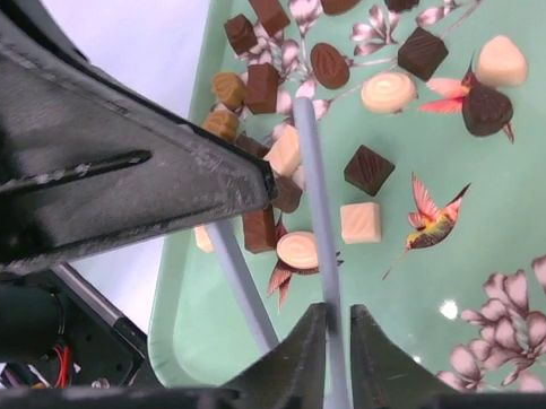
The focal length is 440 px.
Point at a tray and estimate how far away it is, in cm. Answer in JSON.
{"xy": [500, 307], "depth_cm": 27.7}
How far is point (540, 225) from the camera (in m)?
0.275
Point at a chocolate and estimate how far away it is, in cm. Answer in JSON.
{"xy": [422, 52], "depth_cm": 29.7}
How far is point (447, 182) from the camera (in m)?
0.295
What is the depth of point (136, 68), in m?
0.389
